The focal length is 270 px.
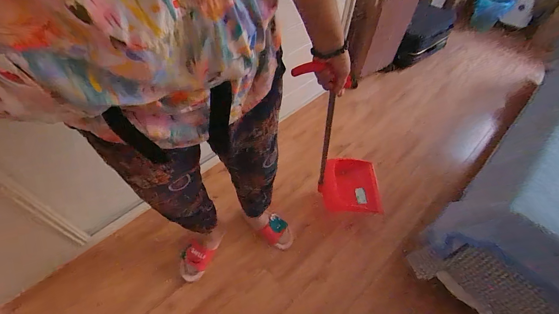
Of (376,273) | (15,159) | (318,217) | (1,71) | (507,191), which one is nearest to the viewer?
(1,71)

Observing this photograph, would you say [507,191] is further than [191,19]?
Yes

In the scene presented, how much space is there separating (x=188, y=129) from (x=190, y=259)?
29.55 inches

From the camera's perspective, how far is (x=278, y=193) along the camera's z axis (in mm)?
1347

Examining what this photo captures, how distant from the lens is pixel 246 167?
776 mm

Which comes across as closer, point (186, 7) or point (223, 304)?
point (186, 7)

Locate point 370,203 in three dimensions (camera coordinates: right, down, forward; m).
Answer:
(0.401, 0.204, 1.181)

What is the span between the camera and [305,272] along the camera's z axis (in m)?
1.151

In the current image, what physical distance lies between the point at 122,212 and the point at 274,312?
0.725m

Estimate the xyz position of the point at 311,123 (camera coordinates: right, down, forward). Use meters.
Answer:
(0.183, -0.188, 1.528)

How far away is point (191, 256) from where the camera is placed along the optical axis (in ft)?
3.436

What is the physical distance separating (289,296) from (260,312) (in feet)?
0.446

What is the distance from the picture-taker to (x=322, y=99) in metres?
1.699

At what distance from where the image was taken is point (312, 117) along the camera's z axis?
5.037ft

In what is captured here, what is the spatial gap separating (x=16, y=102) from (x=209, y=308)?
43.66 inches

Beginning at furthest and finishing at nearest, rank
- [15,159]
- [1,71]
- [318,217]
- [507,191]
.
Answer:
[318,217]
[507,191]
[15,159]
[1,71]

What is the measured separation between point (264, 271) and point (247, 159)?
63.8cm

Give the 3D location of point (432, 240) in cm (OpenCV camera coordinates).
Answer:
(60.8, 33.4, 107.1)

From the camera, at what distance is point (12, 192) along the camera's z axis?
755 mm

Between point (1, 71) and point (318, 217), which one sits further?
point (318, 217)

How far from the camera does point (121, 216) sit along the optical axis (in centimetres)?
107.4

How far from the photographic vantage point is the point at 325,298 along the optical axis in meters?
1.090

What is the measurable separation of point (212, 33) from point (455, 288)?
115.8 cm
